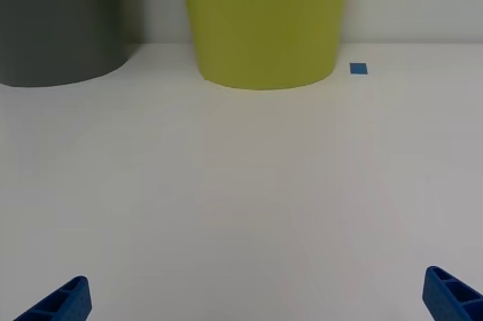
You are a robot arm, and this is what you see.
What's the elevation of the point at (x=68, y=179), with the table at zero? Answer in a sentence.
It's 0.0 cm up.
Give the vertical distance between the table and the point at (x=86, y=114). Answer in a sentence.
It's 0.0 cm up.
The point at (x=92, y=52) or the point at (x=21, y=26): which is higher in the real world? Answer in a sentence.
The point at (x=21, y=26) is higher.
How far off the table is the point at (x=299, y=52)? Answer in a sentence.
It's 3.7 cm up.
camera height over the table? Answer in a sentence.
The camera is at 17.2 cm.
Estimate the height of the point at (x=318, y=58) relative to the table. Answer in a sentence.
It's 2.6 cm up.
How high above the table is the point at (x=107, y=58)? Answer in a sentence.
Its height is 1.5 cm.
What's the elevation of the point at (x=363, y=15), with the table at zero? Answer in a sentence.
It's 3.4 cm up.
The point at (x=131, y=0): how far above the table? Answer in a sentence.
Its height is 5.7 cm.
